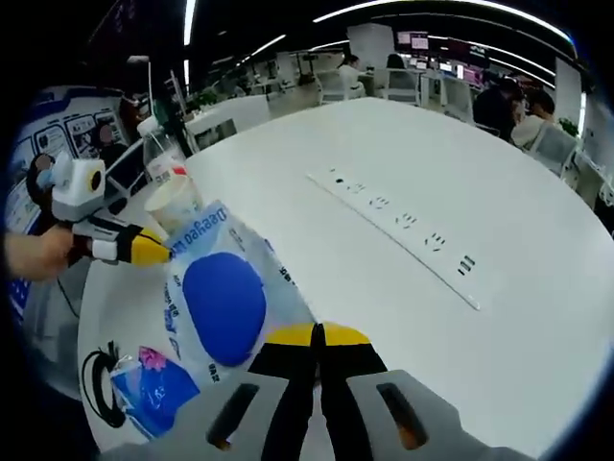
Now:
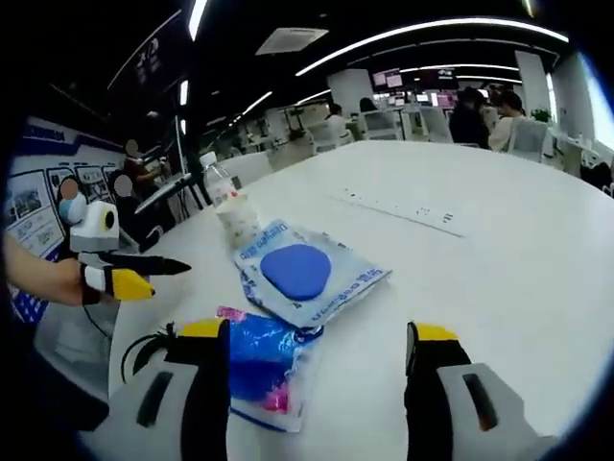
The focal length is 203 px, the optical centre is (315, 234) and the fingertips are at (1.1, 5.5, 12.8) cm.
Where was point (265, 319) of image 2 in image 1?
[185, 375]
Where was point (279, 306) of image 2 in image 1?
[194, 367]
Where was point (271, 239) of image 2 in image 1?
[204, 234]
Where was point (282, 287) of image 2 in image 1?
[199, 335]
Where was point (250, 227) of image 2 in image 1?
[189, 208]
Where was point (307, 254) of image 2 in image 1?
[238, 275]
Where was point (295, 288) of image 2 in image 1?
[211, 343]
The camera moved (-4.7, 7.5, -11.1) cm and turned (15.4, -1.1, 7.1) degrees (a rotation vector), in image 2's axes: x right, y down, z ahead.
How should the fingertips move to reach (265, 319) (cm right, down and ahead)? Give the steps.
In image 1: (185, 375)
Lens distortion: too large to triangulate
Estimated depth ≈ 19.3 cm
Right of the camera ≈ -5.3 cm
Down from the camera ≈ 8.9 cm
Offset = (right, down, depth) - fingertips = (-5.3, 8.9, 19.3) - (1.1, 5.5, 12.8) = (-6.4, 3.4, 6.5) cm
Would the fingertips close on that exact spot? no
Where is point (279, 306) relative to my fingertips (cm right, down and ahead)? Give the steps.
In image 1: (194, 367)
Lens distortion: too large to triangulate
Estimated depth ≈ 20.2 cm
Right of the camera ≈ -3.8 cm
Down from the camera ≈ 7.7 cm
Offset = (right, down, depth) - fingertips = (-3.8, 7.7, 20.2) - (1.1, 5.5, 12.8) = (-4.9, 2.2, 7.4) cm
Would the fingertips close on that exact spot? no
